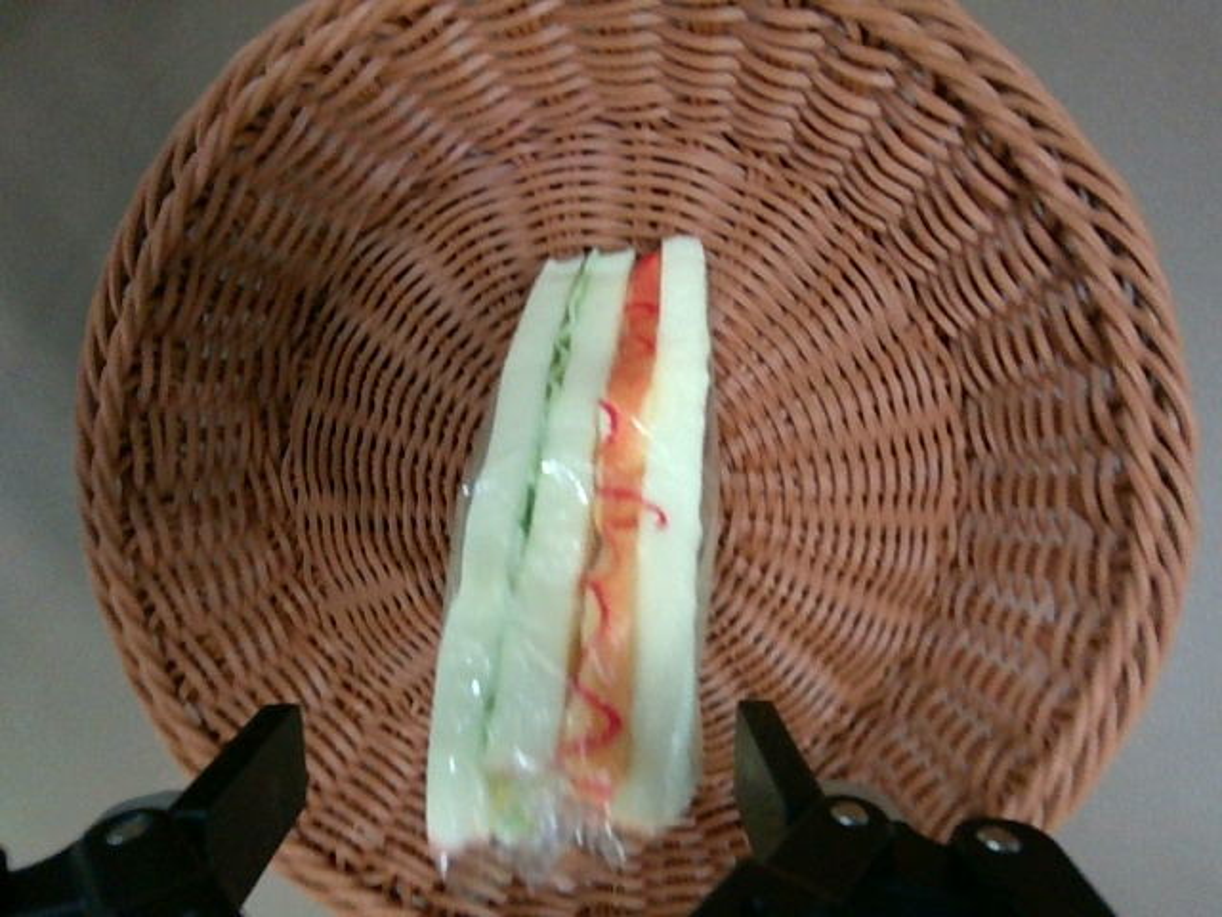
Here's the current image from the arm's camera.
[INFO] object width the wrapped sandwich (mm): 52
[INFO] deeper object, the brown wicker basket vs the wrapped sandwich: brown wicker basket
